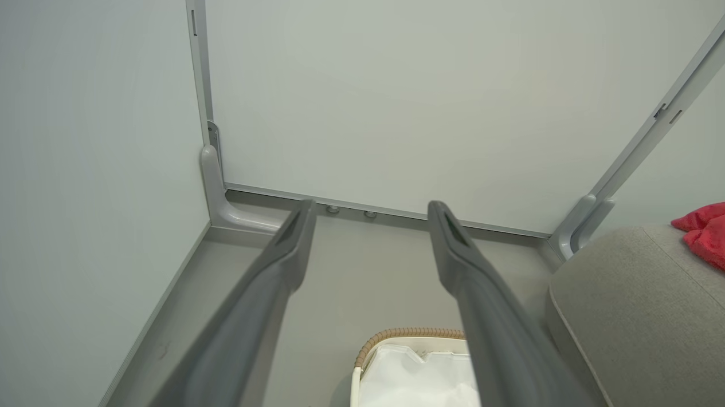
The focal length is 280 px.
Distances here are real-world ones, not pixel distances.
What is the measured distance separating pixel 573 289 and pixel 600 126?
384 millimetres

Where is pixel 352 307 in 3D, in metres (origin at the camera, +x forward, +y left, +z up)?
(0.600, 0.021, -0.222)

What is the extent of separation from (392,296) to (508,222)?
41.8 cm

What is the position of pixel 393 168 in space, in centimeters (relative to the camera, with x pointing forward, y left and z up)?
(67.4, -7.7, 8.8)

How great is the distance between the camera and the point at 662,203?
29.87 inches

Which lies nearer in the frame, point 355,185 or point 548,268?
point 355,185

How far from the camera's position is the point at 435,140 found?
631 millimetres

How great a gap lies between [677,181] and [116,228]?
1.220 m

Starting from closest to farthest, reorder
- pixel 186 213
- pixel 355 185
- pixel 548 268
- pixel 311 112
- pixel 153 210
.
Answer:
pixel 153 210
pixel 186 213
pixel 311 112
pixel 355 185
pixel 548 268

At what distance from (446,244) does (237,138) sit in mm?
631

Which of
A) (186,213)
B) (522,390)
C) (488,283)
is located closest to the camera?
(522,390)

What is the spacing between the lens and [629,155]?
0.667 metres

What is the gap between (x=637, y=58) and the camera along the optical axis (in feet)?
1.715

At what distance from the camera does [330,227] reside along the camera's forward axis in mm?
771

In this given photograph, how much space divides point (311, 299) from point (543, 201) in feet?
2.153

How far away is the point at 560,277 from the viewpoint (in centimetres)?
58.0

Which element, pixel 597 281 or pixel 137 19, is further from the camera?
pixel 597 281

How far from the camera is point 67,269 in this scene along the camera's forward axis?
0.848 ft

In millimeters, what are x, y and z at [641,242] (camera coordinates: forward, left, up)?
(455, -479, -69)

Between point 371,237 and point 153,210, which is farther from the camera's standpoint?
point 371,237

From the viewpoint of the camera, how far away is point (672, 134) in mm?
627

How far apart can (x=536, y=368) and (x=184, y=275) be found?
0.669 m

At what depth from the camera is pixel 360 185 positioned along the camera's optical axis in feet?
2.309
